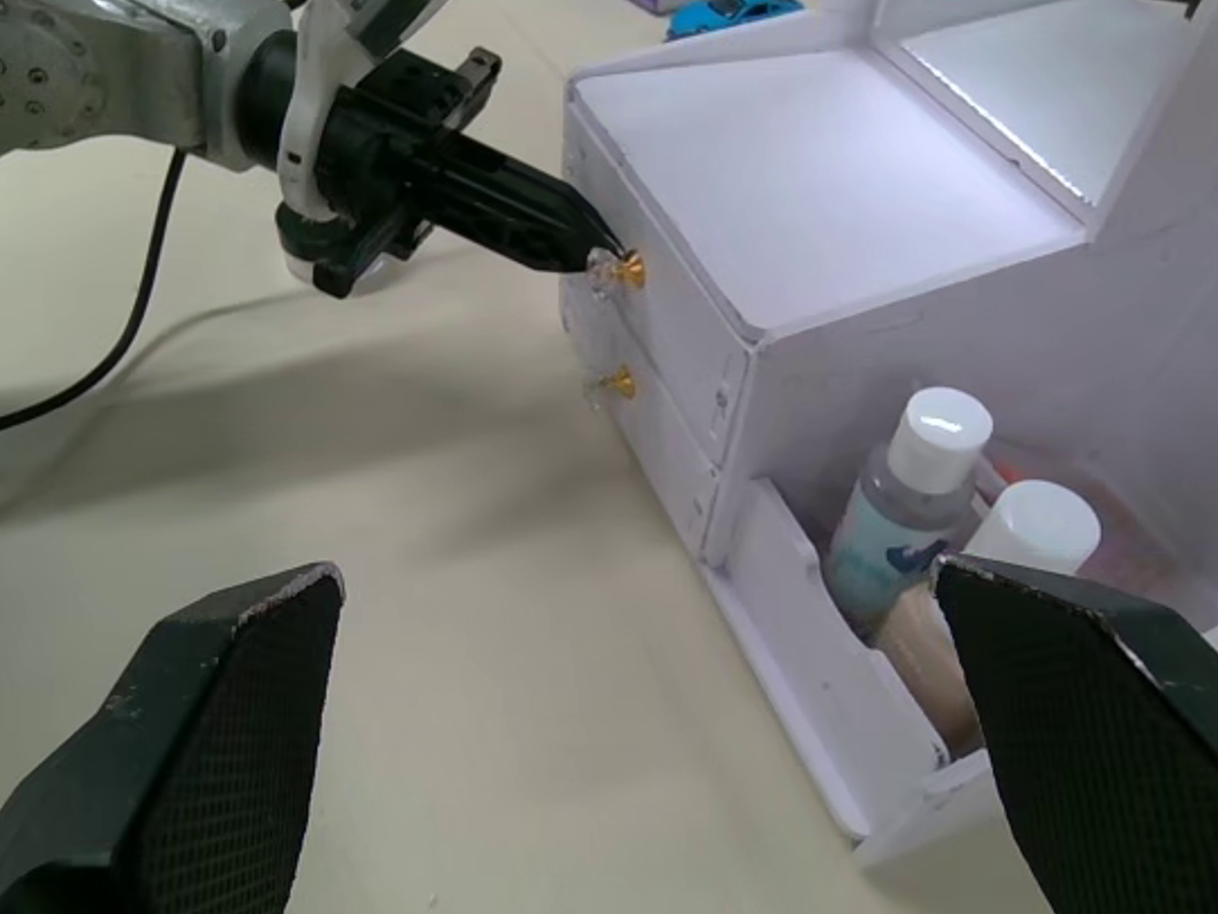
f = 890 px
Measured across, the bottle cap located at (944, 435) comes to 2 cm.
